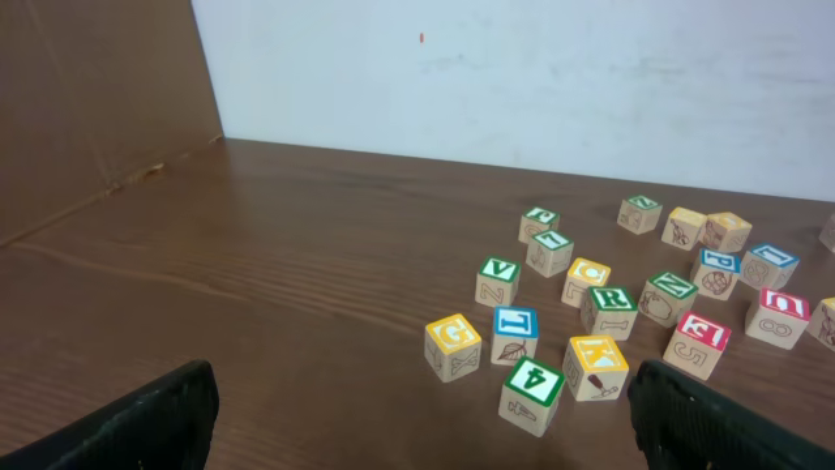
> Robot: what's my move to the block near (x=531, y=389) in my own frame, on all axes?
0.068 m right, 0.124 m down, 0.119 m forward.
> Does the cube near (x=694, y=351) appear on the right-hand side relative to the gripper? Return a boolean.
True
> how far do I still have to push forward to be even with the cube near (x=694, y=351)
Approximately 0.157 m.
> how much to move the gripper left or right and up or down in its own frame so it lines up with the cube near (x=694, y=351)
0.191 m right, 0.129 m down.
